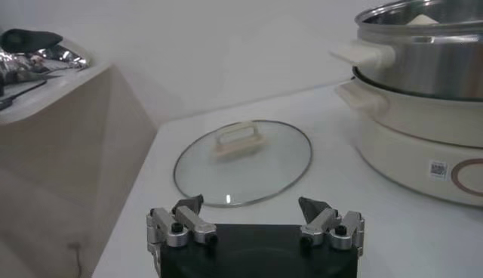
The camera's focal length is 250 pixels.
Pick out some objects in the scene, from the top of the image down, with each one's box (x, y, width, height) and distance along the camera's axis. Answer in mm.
stainless steel steamer pot: [333, 0, 150, 101]; 244 mm
black kitchen utensil: [0, 29, 63, 24]; 550 mm
white electric cooker: [337, 78, 146, 128]; 294 mm
black kitchen utensil: [0, 80, 48, 31]; 389 mm
glass pot lid: [174, 120, 138, 87]; 483 mm

